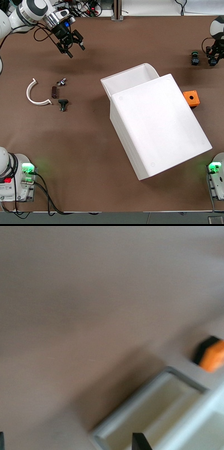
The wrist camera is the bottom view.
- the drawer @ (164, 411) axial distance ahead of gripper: 37.8 cm.
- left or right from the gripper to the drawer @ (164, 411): Right.
